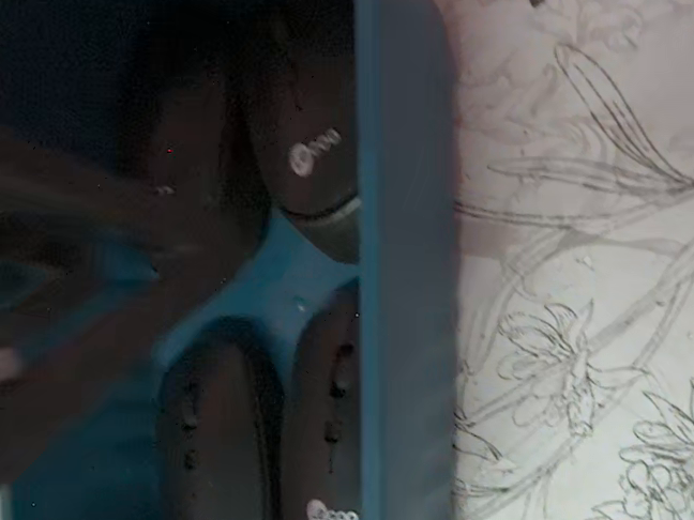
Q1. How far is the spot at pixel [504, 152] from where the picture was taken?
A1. 0.243 m

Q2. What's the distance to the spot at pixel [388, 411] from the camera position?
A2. 0.196 m

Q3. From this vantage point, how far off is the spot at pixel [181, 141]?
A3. 0.292 m

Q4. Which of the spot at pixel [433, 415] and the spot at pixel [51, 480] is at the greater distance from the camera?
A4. the spot at pixel [51, 480]

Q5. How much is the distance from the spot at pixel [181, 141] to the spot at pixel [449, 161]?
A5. 0.103 m

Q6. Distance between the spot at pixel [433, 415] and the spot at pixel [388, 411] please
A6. 0.035 m

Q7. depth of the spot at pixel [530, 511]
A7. 0.233 m

